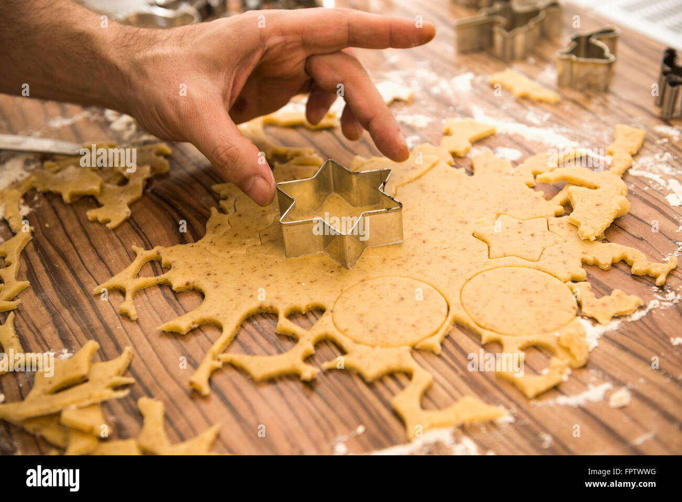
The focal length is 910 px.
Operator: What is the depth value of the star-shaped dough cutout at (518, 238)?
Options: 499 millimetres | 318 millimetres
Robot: 499 millimetres
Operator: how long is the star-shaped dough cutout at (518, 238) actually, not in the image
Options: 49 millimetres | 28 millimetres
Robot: 49 millimetres
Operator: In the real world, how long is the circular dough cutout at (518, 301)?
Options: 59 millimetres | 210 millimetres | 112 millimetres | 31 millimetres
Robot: 59 millimetres
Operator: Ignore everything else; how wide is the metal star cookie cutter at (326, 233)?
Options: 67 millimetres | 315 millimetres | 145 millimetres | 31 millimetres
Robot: 67 millimetres
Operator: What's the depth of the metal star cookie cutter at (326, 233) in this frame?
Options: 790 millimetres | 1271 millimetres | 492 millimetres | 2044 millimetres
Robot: 492 millimetres
